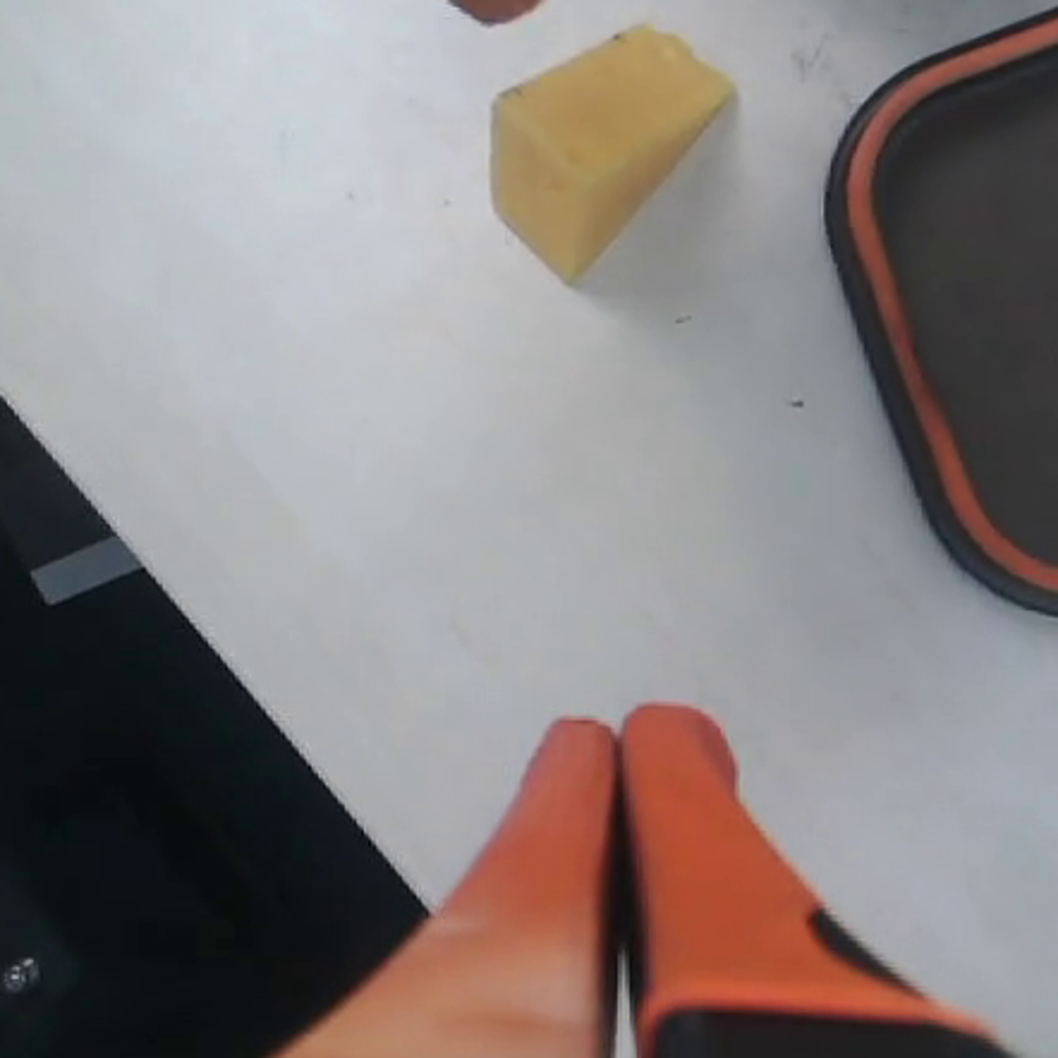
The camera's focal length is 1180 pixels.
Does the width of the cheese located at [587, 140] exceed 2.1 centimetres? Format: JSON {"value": true}
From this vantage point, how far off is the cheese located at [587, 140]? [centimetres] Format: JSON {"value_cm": 29.3}
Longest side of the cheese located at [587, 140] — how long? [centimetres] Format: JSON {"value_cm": 6.7}
